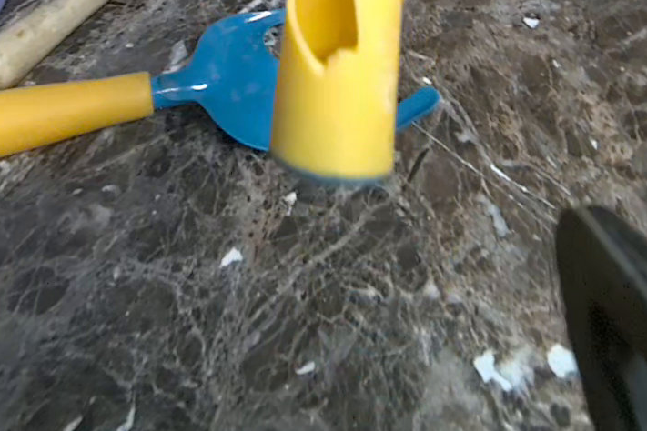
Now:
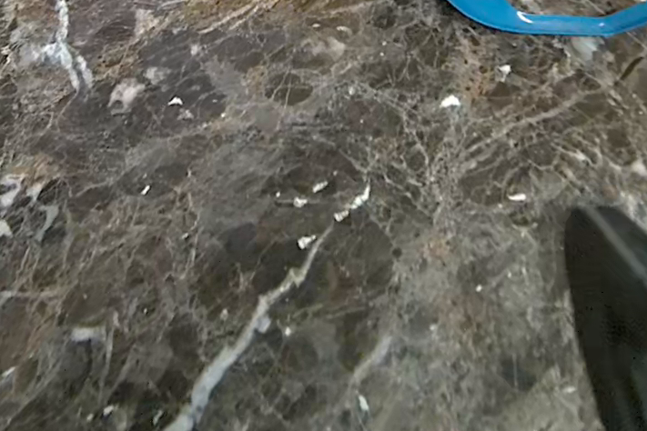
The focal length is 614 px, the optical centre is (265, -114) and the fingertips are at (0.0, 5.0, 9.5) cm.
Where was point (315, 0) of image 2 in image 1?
[78, 156]
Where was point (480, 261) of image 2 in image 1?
out of view
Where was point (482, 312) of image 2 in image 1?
out of view
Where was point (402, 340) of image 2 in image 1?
out of view
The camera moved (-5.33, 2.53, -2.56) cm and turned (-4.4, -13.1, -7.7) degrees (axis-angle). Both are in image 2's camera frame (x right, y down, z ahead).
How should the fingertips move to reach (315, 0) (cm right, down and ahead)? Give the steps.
In image 1: (78, 156)
Lens distortion: small
Without the rotation = (78, 156) rotated by (4.4, 13.1, 7.7) degrees = (198, 74)
Parallax in x = 198 - 315 = -117 px
Pixels from centre = 198 - 265 = -67 px
Depth = (focal length * move right - pixels from centre * move ahead) / parallax = (614 * (-5.33) - (-67) * (-2.56)) / (-117) = (-3272.62 - 171.52) / (-117) = -3444.14 / (-117) = 29.4 cm
Right of the camera: about 2.4 cm
Down from the camera: about 5.1 cm
Offset = (right, down, depth) - fingertips = (2.4, 5.1, 29.4) - (0.0, 5.0, 9.5) = (2.4, 0.1, 19.9) cm
Would closing now pinch that exact spot? no
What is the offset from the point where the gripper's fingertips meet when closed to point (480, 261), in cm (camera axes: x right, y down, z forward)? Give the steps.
In image 1: out of view, so can't triangulate
Depth: about 21.1 cm
Right of the camera: about 7.4 cm
Down from the camera: about 12.1 cm
Offset = (right, down, depth) - fingertips = (7.4, 12.1, 21.1) - (0.0, 5.0, 9.5) = (7.4, 7.1, 11.6) cm
Would closing now pinch that exact spot? no
